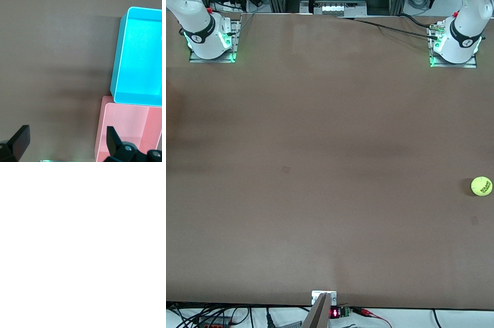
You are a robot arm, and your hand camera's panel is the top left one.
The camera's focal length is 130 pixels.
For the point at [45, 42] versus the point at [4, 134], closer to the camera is the point at [45, 42].
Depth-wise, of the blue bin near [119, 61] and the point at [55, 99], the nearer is the blue bin near [119, 61].
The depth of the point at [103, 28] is 509 mm.
